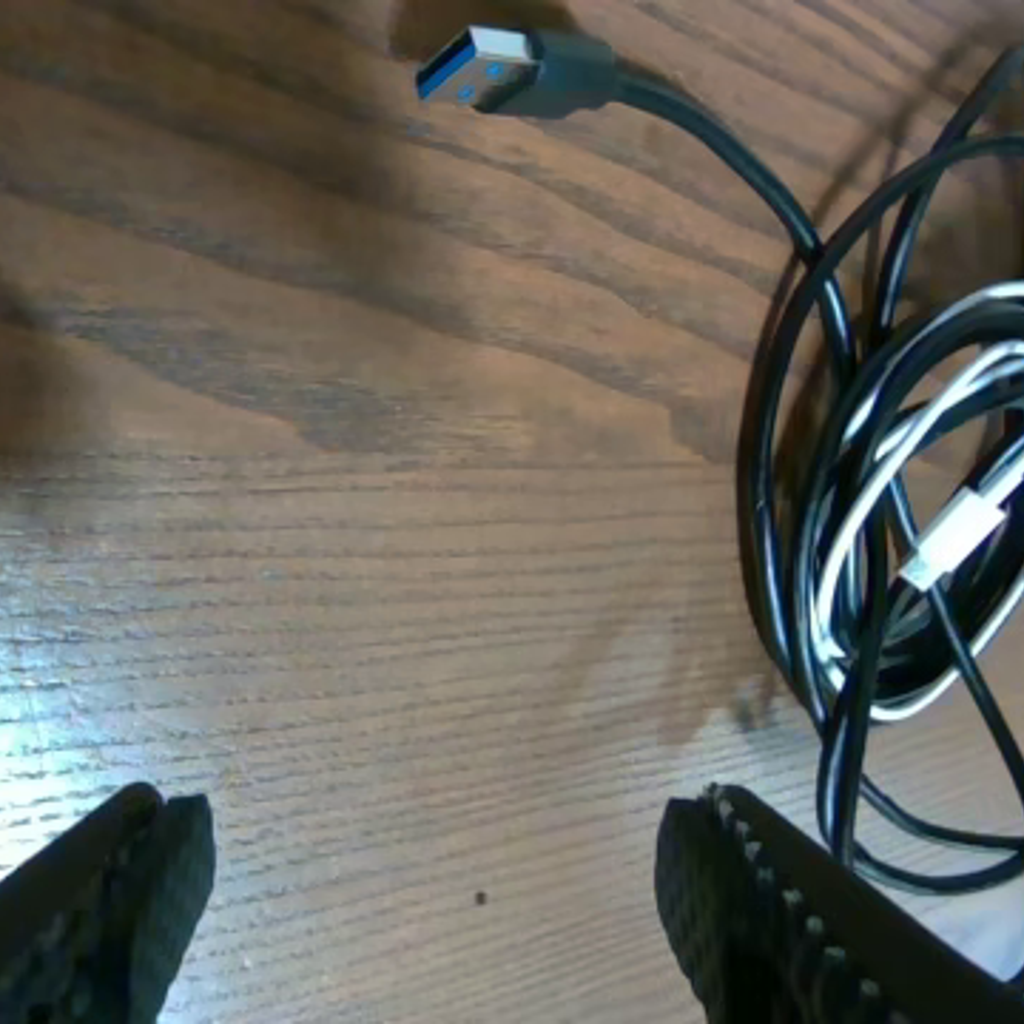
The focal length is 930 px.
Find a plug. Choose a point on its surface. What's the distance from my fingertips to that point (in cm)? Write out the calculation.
Where the fingertips would meet: pixel (427, 840), depth ≈ 9.5 cm
Plug: pixel (502, 72), depth ≈ 12.9 cm
Forward = object depth - fingertip depth = 12.9 - 9.5 = 3.4 cm
Right of the fingertips ≈ 1.0 cm
Down from the fingertips ≈ -9.5 cm
Distance = sqrt(forward^2 + right^2 + down^2) = sqrt(3.4^2 + 1.0^2 + (-9.5)^2) = 10.1 cm
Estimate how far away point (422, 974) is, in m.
0.190
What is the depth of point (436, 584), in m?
0.163
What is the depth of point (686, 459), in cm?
19.0
